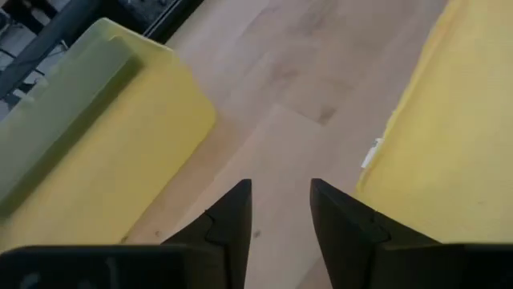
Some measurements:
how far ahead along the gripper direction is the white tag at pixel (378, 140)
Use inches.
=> around 2.1 in
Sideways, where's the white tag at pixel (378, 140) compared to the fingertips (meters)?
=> 0.063 m to the right
